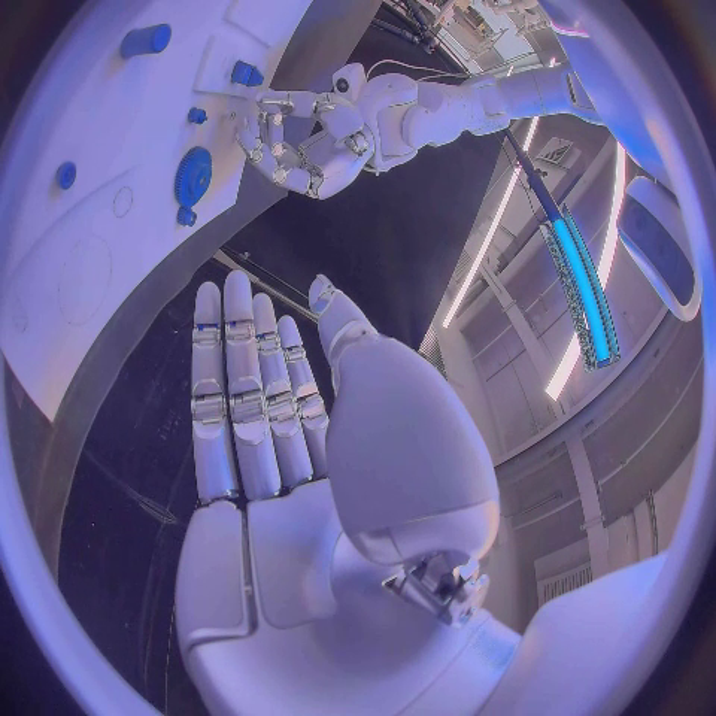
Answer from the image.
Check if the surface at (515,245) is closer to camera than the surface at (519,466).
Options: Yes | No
No
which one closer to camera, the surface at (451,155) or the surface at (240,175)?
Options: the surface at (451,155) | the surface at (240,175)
the surface at (240,175)
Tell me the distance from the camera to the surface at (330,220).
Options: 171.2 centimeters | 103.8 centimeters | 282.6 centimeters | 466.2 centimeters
103.8 centimeters
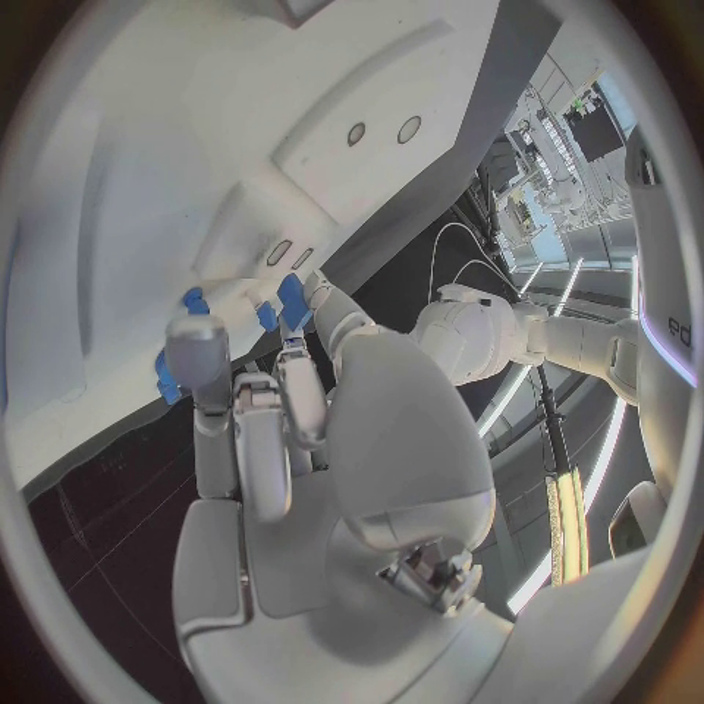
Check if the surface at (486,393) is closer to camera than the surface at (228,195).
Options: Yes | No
No
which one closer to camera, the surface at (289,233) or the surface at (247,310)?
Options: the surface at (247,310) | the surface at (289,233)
the surface at (289,233)
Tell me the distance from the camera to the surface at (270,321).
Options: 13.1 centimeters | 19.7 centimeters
19.7 centimeters
